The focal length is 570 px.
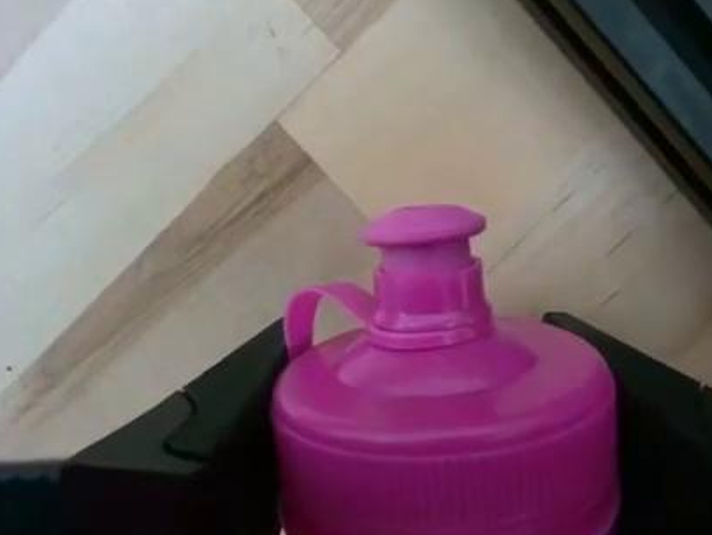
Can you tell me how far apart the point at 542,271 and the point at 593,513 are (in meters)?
0.054

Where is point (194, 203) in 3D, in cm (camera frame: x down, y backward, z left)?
(-1.3, -11.9, 3.3)

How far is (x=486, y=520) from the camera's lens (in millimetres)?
65

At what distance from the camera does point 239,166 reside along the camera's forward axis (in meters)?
0.116

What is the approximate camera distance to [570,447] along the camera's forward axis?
0.066 m

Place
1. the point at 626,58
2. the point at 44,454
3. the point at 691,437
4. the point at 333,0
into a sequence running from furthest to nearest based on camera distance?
1. the point at 44,454
2. the point at 333,0
3. the point at 626,58
4. the point at 691,437

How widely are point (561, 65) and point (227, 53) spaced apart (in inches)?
2.55

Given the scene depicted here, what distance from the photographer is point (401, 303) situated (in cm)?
7.8

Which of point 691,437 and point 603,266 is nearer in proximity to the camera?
point 691,437

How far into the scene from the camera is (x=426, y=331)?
0.076 meters

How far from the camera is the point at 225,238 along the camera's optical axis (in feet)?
0.393

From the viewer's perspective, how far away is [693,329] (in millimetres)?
113

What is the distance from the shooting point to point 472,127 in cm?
11.0

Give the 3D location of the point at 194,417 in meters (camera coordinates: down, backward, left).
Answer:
(0.018, -0.069, 0.019)

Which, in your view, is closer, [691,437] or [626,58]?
[691,437]

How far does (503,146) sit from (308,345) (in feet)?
0.175

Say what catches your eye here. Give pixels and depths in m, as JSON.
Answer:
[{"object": "pink bottle", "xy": [442, 430], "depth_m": 0.065}]

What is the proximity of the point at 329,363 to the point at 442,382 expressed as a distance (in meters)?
0.018
